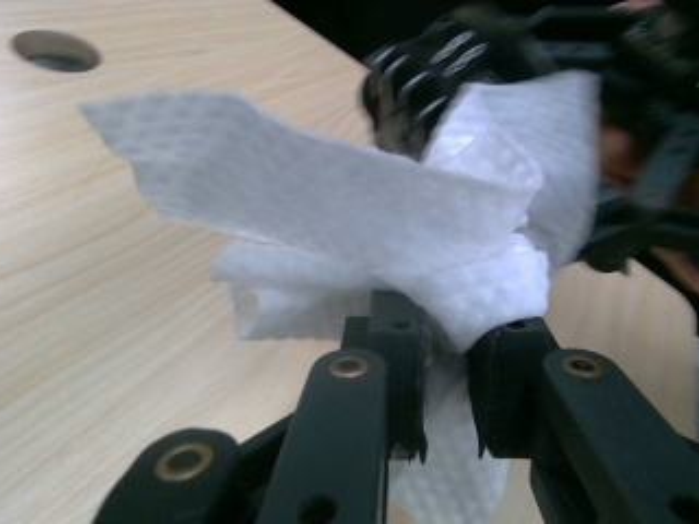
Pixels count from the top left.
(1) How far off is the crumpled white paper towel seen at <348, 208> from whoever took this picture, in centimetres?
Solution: 9.1
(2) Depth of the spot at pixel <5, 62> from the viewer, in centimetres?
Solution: 31.5
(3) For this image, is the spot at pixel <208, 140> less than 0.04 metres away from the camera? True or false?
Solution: false
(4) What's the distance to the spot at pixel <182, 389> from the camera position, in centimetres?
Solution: 22.0
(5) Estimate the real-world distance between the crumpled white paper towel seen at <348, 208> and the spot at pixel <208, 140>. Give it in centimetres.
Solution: 2.8
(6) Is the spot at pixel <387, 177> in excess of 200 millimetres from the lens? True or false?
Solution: false
